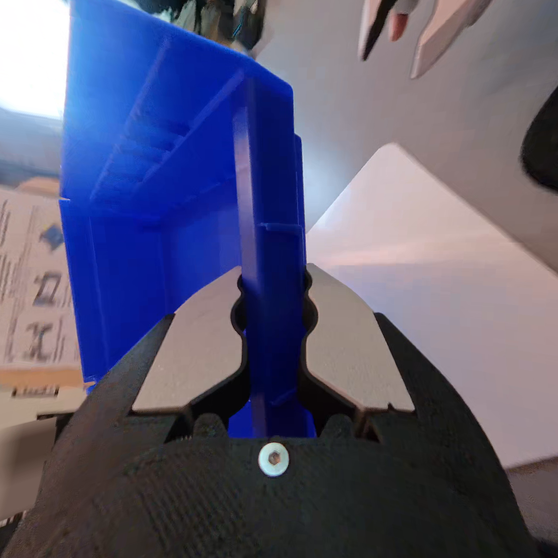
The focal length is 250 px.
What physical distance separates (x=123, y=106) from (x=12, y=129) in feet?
9.64

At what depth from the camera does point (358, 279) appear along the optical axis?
0.32 m

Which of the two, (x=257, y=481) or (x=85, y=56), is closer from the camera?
(x=257, y=481)

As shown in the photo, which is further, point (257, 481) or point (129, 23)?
point (129, 23)

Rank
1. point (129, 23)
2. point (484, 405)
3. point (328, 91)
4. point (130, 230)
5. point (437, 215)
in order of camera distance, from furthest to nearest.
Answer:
point (328, 91)
point (130, 230)
point (437, 215)
point (484, 405)
point (129, 23)

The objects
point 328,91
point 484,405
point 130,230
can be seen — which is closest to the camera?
point 484,405

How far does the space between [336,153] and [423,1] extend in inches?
7.09

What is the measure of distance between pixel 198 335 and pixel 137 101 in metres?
0.12

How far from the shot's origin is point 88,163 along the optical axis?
0.19 m

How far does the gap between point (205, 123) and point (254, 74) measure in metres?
0.04

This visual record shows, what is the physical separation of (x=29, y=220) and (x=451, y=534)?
23.34 inches

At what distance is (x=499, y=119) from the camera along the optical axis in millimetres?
237

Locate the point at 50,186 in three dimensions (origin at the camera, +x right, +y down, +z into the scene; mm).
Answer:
(-389, -156, 431)

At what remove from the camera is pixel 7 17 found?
1.389 feet

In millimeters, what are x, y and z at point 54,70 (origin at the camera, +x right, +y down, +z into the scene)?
(-480, -445, 549)

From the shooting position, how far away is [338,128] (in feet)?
1.26

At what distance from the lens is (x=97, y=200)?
0.26 metres

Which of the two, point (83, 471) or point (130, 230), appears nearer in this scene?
point (83, 471)

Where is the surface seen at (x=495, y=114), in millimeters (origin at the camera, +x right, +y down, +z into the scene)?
(198, -150, 240)

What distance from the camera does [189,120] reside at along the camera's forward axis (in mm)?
134

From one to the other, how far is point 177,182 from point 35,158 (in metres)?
2.67

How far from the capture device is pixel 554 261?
0.20 metres

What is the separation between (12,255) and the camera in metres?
0.40
